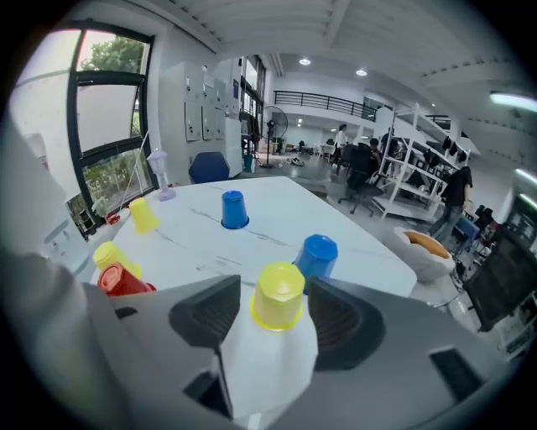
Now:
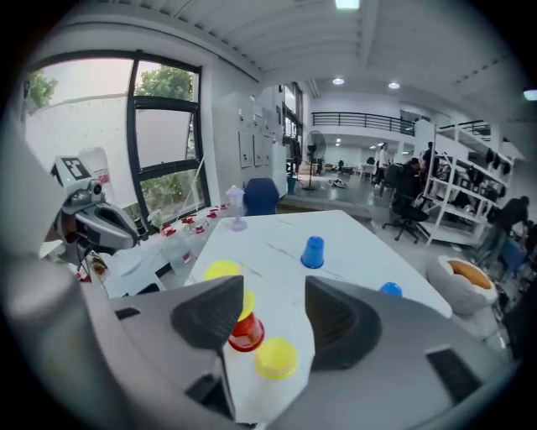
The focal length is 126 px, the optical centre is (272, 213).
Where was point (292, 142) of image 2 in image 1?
[249, 118]
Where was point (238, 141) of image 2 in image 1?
[184, 113]
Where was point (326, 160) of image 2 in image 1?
[287, 141]
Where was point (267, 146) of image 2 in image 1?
[218, 119]
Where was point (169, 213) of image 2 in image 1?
[115, 202]
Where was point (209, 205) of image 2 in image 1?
[157, 187]
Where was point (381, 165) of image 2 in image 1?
[339, 145]
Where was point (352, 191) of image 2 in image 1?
[311, 170]
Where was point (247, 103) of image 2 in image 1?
[197, 73]
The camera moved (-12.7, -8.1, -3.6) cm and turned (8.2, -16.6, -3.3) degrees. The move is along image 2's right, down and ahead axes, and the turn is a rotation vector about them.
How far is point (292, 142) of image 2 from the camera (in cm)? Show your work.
Same point in image 1: (249, 118)
Lens distortion: too large to triangulate
Depth by eye ≈ 325.9 cm
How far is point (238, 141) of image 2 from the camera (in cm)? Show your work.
Same point in image 1: (184, 113)
Lens distortion: too large to triangulate
Depth by eye ≈ 131.0 cm
